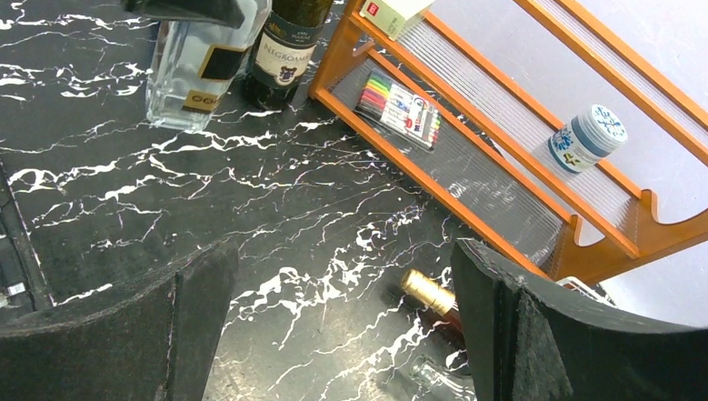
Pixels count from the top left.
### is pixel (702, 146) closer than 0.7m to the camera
yep

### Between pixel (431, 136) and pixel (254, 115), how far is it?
0.275m

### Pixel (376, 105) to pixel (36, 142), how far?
0.424m

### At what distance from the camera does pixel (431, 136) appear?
0.633m

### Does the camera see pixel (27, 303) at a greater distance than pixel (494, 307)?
yep

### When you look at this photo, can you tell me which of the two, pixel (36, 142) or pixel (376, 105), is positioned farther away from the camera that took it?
pixel (376, 105)

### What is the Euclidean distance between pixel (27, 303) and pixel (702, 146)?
0.644m

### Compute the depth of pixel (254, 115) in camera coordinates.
0.547m

